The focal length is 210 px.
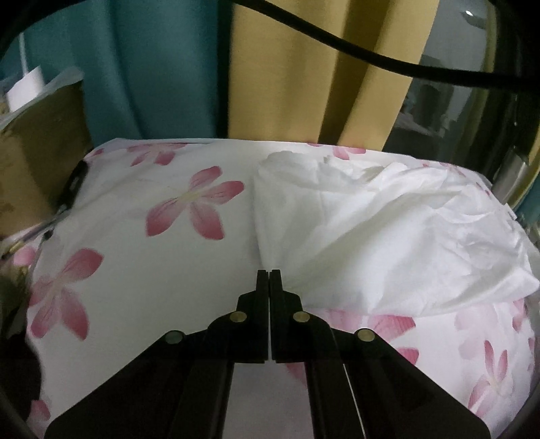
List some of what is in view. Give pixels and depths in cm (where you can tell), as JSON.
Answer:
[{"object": "crumpled white garment", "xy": [371, 236], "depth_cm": 15.7}, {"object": "cardboard box", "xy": [37, 142]}]

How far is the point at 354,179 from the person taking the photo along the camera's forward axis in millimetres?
213

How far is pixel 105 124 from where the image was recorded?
0.215 m

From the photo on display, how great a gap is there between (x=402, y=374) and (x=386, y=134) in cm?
36.2

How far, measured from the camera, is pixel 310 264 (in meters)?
0.147

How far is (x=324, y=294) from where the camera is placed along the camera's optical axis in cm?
13.0

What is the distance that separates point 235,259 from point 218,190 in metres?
0.084

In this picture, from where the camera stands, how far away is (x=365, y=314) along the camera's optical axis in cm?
12.9

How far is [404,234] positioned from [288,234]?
10.9 cm

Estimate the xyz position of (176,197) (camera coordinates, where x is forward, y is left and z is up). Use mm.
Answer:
(194, 92, 25)

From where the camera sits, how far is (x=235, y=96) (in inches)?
9.09

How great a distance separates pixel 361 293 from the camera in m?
0.128

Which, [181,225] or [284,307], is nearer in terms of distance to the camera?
[284,307]

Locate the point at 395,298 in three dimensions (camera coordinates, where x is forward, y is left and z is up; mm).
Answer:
(131, -98, -59)

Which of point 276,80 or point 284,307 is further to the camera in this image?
point 276,80

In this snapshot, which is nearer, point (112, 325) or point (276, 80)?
point (112, 325)

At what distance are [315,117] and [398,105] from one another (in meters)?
0.147

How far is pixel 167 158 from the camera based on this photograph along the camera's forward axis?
0.237m
